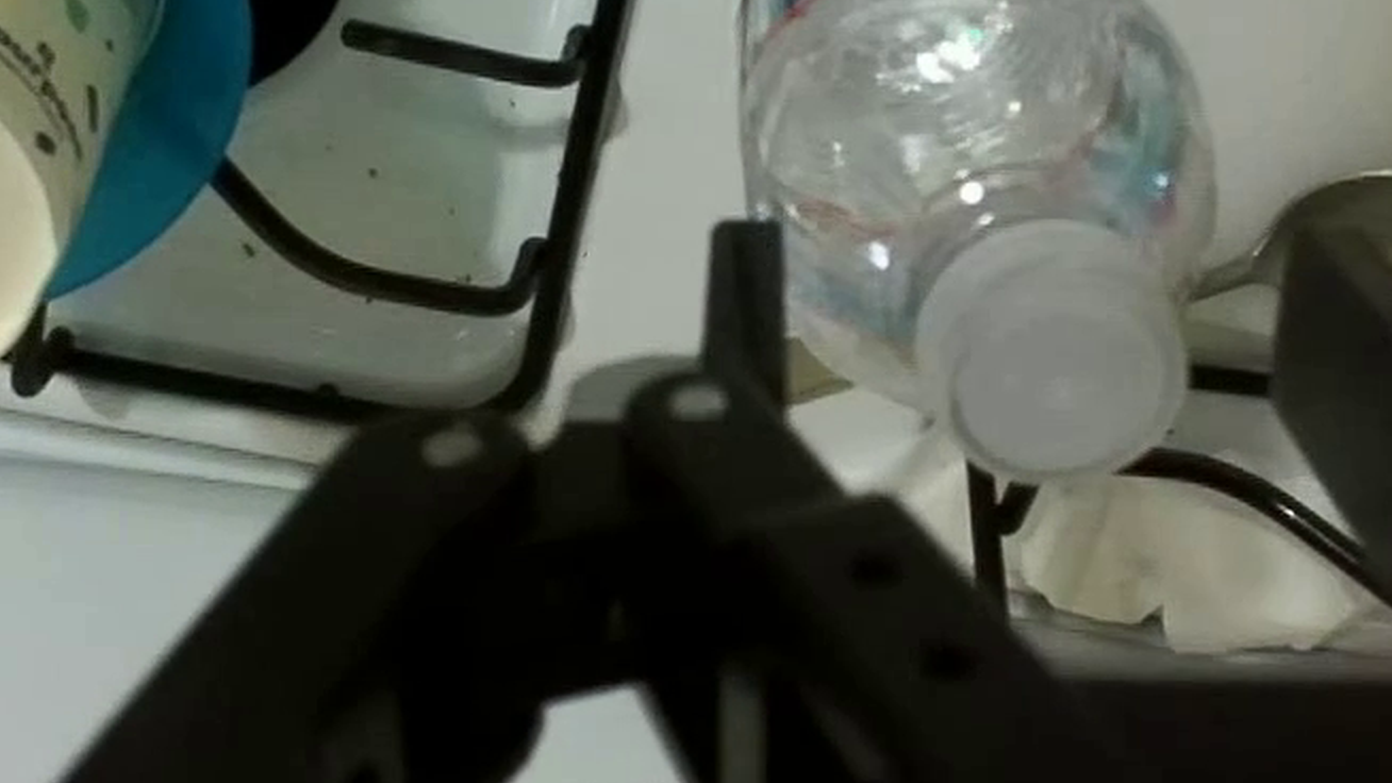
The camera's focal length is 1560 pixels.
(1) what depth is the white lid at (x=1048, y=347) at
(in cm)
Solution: Roughly 16.9 cm
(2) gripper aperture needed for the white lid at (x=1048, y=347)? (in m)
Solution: Roughly 0.027 m
